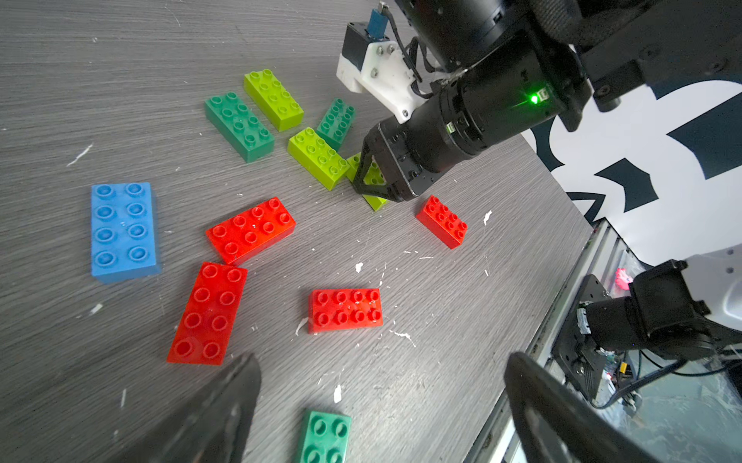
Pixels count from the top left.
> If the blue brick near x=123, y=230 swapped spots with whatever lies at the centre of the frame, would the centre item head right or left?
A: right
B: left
B
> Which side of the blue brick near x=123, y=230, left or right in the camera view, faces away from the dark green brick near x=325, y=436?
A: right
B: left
B
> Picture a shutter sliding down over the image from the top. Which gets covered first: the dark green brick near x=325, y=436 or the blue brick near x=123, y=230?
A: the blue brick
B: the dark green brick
A
